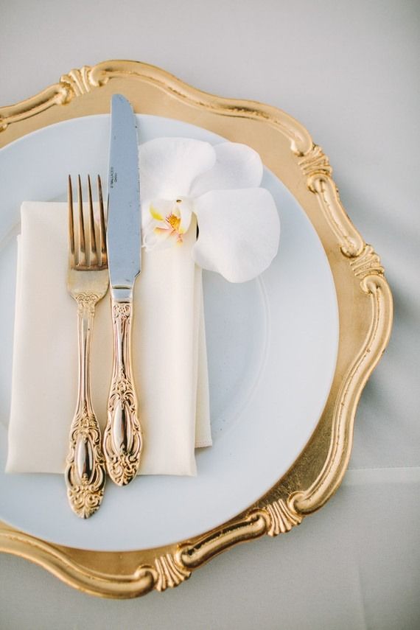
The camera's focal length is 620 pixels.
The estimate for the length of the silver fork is 20.3 centimetres.
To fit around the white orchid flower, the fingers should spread 9.0 centimetres.
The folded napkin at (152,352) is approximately 13.6 centimetres in width.
